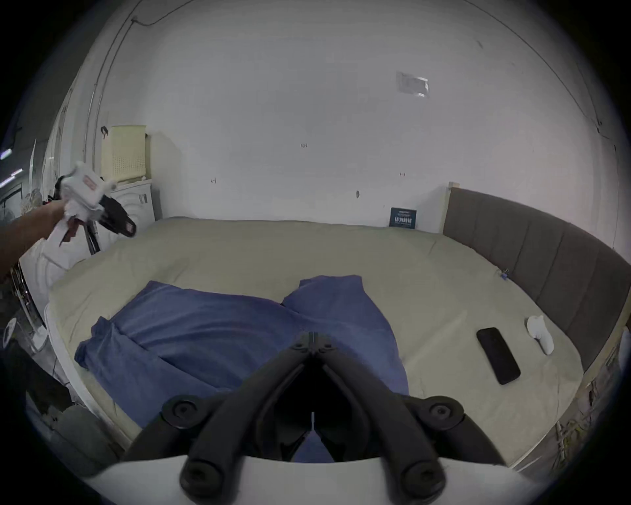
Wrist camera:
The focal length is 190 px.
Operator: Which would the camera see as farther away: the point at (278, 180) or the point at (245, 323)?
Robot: the point at (278, 180)
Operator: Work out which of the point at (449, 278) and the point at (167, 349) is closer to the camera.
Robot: the point at (167, 349)
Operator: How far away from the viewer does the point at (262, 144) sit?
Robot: 1010 millimeters
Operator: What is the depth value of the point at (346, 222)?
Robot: 1155 millimeters
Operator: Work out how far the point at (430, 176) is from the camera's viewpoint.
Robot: 977 millimeters
